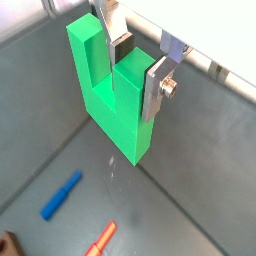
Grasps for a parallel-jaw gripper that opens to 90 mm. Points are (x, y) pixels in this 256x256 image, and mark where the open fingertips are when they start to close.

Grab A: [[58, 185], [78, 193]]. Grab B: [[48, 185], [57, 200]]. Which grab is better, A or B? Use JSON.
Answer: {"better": "A", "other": "finger_hits_object"}

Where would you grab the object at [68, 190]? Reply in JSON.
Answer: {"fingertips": [[59, 187], [69, 202]]}

